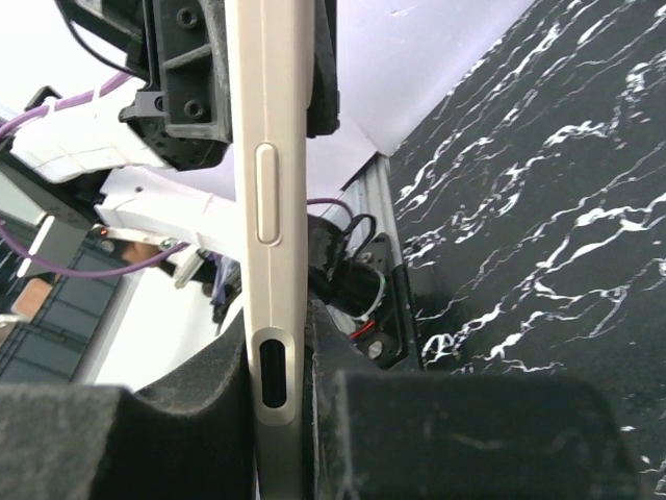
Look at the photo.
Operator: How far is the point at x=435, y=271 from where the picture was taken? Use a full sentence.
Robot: From the viewpoint of this photo, the point at x=435, y=271 is 48.1 centimeters away.
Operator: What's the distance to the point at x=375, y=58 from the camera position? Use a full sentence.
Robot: The point at x=375, y=58 appears at a camera distance of 64.2 centimeters.
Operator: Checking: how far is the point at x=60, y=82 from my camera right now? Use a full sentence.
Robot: From the lens, the point at x=60, y=82 is about 64.9 centimeters away.
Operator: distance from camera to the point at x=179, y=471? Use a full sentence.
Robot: From the viewpoint of this photo, the point at x=179, y=471 is 4.9 centimeters away.
